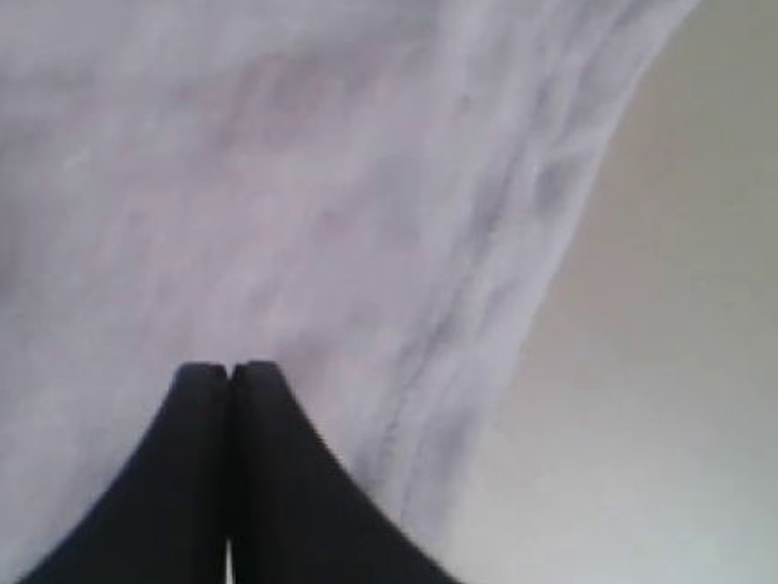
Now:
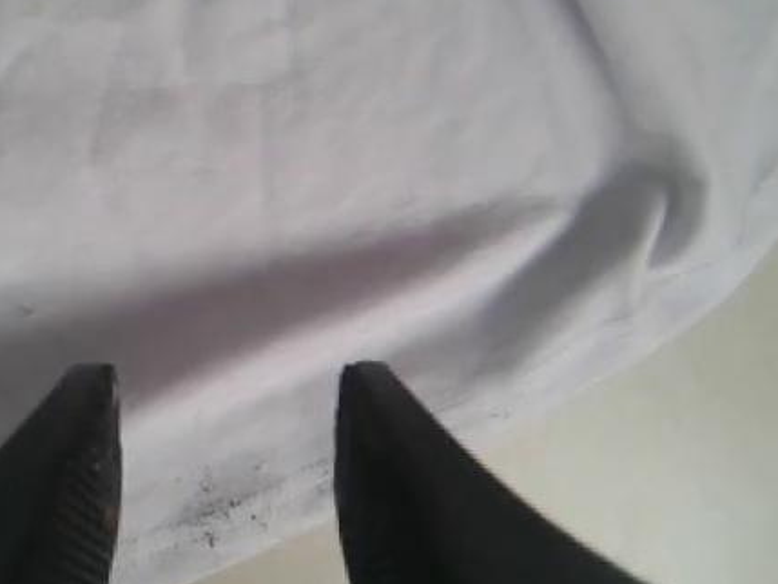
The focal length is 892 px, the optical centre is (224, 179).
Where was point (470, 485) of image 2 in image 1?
on the gripper
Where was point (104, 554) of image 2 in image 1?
on the gripper
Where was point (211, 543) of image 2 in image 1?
out of view
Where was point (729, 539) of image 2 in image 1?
out of view
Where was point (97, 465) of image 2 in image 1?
on the gripper
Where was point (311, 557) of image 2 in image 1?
out of view
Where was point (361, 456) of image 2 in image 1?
on the gripper
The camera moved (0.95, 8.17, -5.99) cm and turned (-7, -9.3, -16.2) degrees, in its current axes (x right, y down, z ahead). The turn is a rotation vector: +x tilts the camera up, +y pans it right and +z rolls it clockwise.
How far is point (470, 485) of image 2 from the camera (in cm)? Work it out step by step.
In image 1: it moves with the camera, so can't triangulate
Depth ≈ 8.6 cm
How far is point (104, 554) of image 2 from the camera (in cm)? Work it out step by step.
In image 1: it moves with the camera, so can't triangulate
Depth ≈ 10.7 cm
